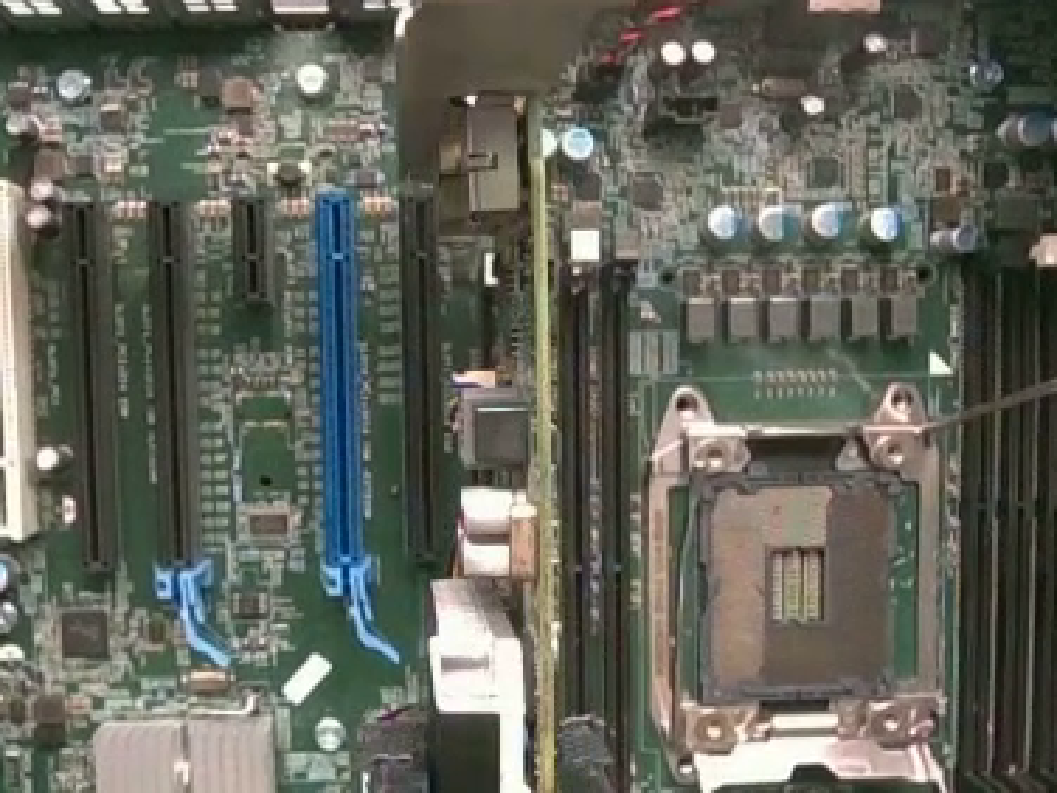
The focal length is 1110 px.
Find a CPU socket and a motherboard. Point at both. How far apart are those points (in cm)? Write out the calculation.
CPU socket: at (794, 535), depth: about 28.4 cm
Motherboard: at (206, 389), depth: about 27.8 cm
Difference in the image plane: about 15.4 cm
Depth difference = 28.4 - 27.8 = 0.6 cm
Straight-line distance = sqrt(difference in the image plane^2 + depth difference^2) = sqrt(15.4^2 + 0.6^2) = 15.4 cm
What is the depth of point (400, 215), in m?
0.274
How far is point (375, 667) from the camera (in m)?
0.284
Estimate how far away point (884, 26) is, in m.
0.278
